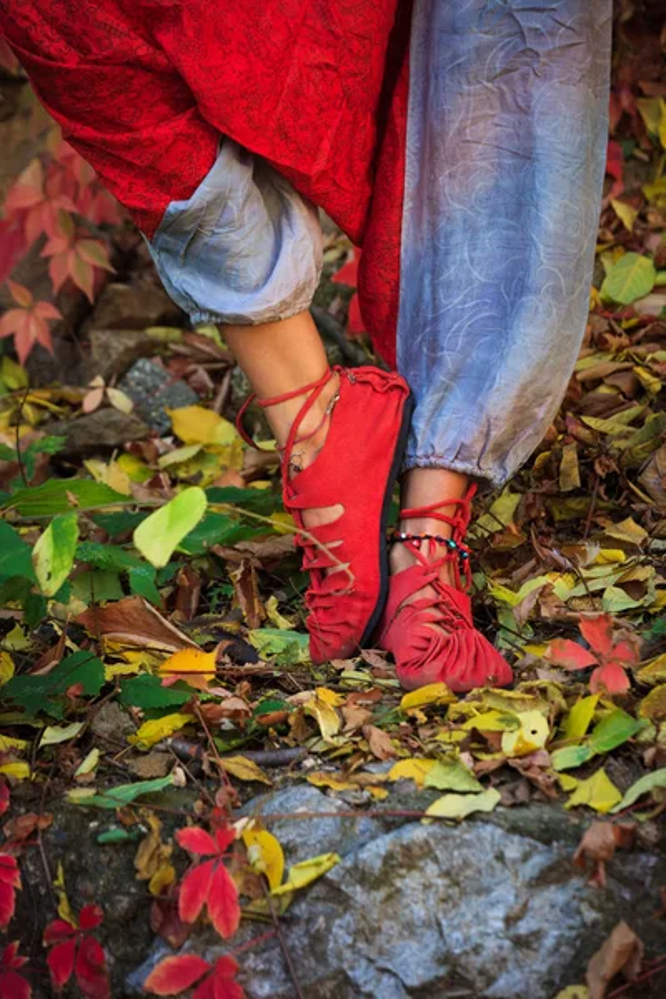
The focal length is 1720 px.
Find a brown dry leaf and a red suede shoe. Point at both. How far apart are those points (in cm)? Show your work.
Brown dry leaf: pixel (134, 625), depth ≈ 134.4 cm
Red suede shoe: pixel (362, 503), depth ≈ 133.9 cm
Difference in the image plane ≈ 20.2 cm
Depth difference = 134.4 - 133.9 = 0.5 cm
Total distance = √(difference in the image plane² + depth difference²) = √(20.2² + 0.5²) = 20.2 cm
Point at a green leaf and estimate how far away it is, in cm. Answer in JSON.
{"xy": [62, 497], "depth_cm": 126.1}
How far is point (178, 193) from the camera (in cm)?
126.9
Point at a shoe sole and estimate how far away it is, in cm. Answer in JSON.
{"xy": [385, 521], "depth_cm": 134.7}
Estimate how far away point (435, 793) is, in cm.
114.5
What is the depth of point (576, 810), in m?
1.12
